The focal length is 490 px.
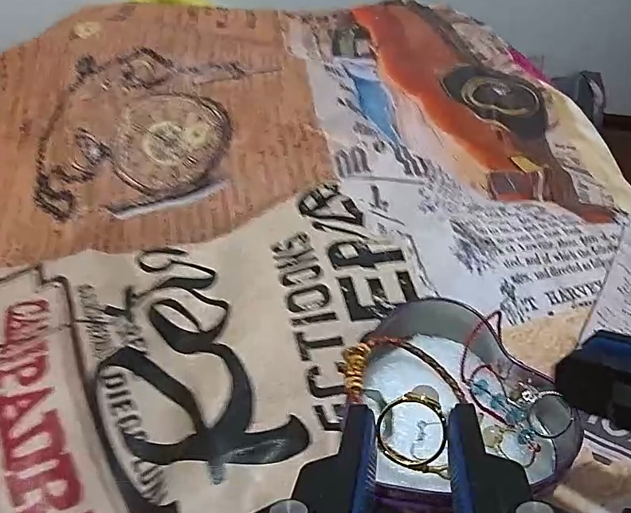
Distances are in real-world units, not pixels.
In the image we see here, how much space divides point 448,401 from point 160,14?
2.137ft

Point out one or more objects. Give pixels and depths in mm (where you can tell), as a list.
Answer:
- bedspread [158,294]: 286 mm
- heart-shaped purple tin [553,445]: 170 mm
- thin gold hoop [413,434]

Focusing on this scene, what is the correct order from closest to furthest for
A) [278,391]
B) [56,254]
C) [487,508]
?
[487,508] < [278,391] < [56,254]

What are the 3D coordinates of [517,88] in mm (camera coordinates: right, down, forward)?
(273, -244, 618)

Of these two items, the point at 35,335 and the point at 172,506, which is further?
the point at 35,335

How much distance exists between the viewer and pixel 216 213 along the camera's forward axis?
17.07 inches

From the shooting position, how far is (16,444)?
189 mm

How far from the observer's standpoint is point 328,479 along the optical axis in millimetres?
88

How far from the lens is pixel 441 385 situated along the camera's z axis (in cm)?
19.6

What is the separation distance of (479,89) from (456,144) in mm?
133

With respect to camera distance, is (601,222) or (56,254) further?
(56,254)

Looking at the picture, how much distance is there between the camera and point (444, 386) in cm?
19.6

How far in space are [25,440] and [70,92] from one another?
0.413 meters

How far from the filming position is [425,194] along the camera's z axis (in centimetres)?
41.8

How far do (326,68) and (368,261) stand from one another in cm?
39.6

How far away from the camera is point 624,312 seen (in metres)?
0.254

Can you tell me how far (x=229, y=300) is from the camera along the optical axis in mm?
271

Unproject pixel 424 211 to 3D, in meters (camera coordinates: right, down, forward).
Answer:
(0.090, -0.038, 0.402)
